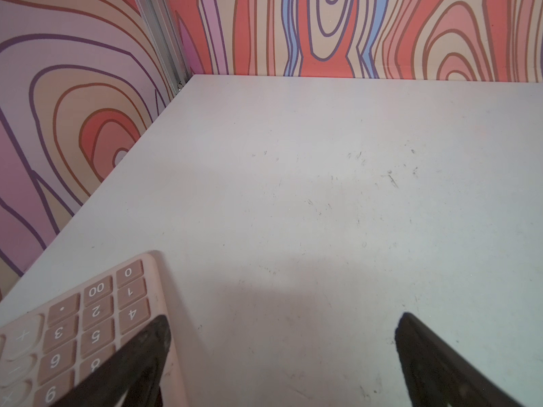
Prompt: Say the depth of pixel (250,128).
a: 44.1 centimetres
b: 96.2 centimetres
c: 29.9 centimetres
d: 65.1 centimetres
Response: c

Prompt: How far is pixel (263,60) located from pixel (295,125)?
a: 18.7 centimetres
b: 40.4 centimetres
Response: a

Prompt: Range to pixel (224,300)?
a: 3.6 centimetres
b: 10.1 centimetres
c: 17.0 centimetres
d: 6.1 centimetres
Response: c

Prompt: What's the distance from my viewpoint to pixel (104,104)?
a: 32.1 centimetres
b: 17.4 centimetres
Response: a

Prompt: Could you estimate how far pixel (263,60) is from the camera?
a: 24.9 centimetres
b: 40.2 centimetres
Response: b

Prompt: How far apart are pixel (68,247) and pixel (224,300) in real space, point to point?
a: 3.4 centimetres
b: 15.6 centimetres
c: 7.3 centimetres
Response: b

